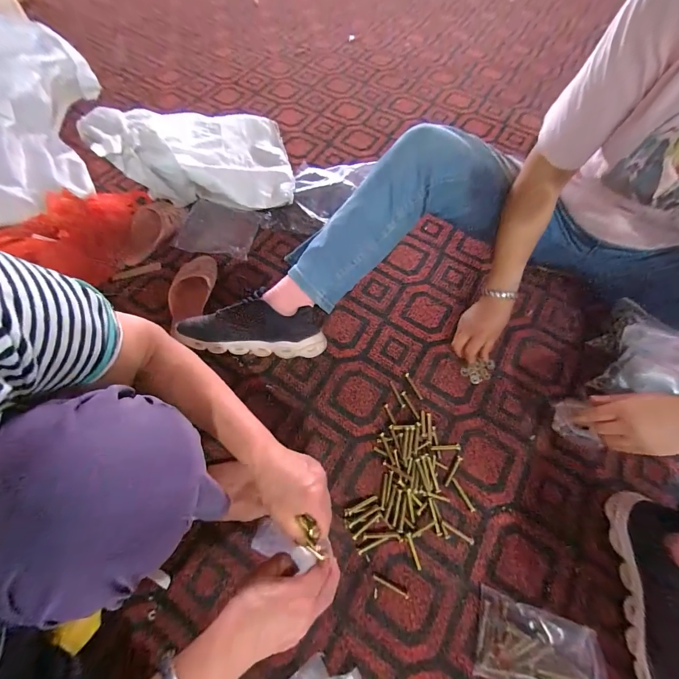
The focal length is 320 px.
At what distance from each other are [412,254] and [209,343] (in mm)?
481

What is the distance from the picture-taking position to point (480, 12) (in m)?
1.30

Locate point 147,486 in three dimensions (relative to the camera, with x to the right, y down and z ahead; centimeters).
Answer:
(-11.7, 9.0, 19.3)

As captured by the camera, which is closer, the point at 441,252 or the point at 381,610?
the point at 381,610

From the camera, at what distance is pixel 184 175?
618mm

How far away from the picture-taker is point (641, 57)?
383 mm

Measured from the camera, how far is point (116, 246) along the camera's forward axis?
699 mm

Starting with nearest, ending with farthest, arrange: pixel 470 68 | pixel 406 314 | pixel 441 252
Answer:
1. pixel 406 314
2. pixel 441 252
3. pixel 470 68

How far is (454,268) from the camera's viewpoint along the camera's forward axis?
710 mm

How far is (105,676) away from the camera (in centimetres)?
37.7

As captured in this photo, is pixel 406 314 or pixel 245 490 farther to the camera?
pixel 406 314

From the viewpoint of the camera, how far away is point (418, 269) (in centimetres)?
71.4

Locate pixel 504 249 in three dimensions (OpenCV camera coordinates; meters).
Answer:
(0.319, -0.174, 0.612)

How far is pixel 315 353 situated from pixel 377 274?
25.3cm

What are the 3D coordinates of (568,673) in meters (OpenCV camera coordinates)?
(0.292, 0.426, 0.404)

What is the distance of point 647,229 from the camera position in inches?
20.72

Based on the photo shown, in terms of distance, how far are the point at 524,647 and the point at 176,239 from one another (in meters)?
0.93

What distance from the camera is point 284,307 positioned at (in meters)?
0.55

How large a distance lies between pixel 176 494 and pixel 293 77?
1.27m

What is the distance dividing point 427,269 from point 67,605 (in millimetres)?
709

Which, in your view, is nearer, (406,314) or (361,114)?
(406,314)

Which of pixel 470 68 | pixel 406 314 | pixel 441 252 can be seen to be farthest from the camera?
pixel 470 68

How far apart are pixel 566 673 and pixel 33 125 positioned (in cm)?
135.7
